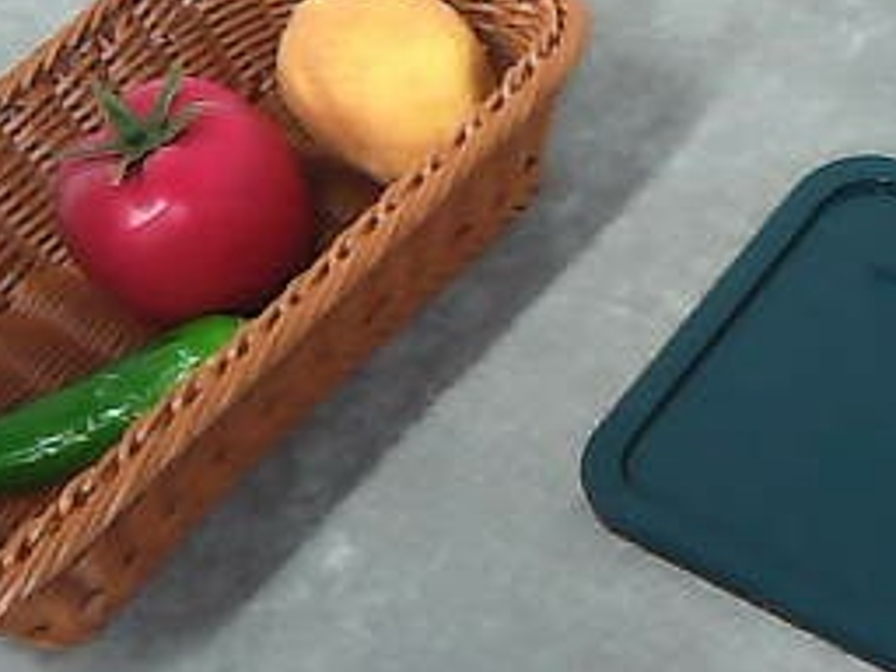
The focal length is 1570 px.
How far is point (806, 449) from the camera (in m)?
0.458
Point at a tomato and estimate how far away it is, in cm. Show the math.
Pixel: (187, 211)
Opposite edges: (57, 218), (306, 178)
Size in the image = sqrt((306 - 57)^2 + (218 - 178)^2) = 252 px
True size: about 7.7 cm
Distance from the camera = focal length * true size / size in the image = 1570 * 7.7 / 252 = 48.0 cm
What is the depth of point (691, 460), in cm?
46.5
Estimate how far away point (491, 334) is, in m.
0.518
